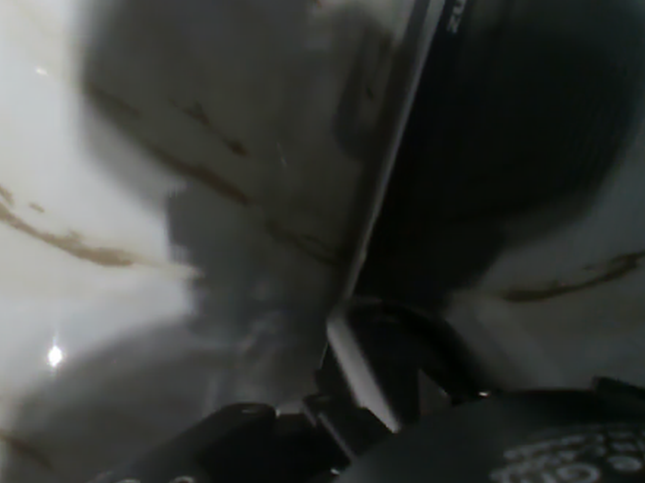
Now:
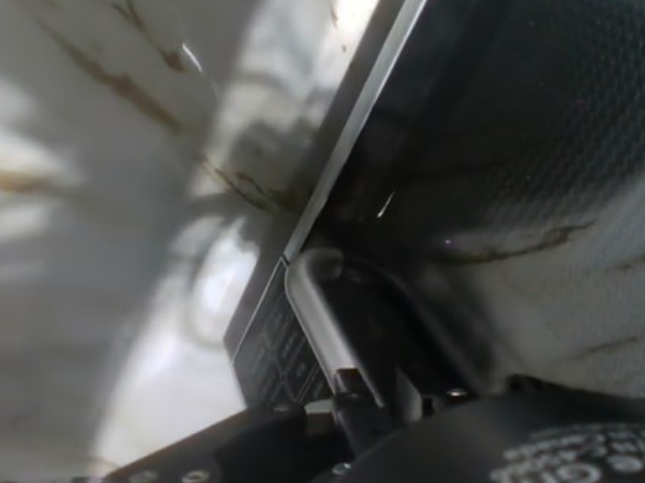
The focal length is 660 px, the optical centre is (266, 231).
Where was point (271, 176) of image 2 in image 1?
[334, 236]
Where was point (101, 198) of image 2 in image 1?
[189, 266]
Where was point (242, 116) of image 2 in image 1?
[301, 188]
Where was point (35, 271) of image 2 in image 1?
[140, 332]
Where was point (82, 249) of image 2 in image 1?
[177, 311]
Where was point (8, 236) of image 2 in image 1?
[116, 303]
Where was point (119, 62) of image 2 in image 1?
[193, 153]
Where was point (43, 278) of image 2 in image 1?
[146, 338]
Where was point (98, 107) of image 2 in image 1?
[180, 191]
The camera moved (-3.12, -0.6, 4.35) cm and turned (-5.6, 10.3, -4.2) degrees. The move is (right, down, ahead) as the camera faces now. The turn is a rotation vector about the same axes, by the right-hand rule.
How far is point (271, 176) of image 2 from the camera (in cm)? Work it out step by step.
Match in image 1: (334, 236)
Lens distortion: small
With the camera's turn undone = (334, 236) rotated by (5.6, -10.3, 4.2) degrees = (217, 172)
Disparity in x = 217 − 271 = -54 px
Pixels from centre = 217 − 266 = -49 px
Depth = (focal length × move right − pixels from centre × move ahead) ÷ disparity = (660 × (-3.12) − (-49) × 4.35) ÷ (-54) = (-2059.2 − (-213.15)) ÷ (-54) = -1846.05 ÷ (-54) = 34.2 cm
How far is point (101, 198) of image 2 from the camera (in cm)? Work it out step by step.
Match in image 1: (189, 266)
Lens distortion: small
With the camera's turn undone = (189, 266) rotated by (5.6, -10.3, 4.2) degrees = (65, 191)
Disparity in x = 65 − 101 = -36 px
Pixels from centre = 65 − 266 = -201 px
Depth = (focal length × move right − pixels from centre × move ahead) ÷ disparity = (660 × (-3.12) − (-201) × 4.35) ÷ (-36) = (-2059.2 − (-874.35)) ÷ (-36) = -1184.85 ÷ (-36) = 32.9 cm
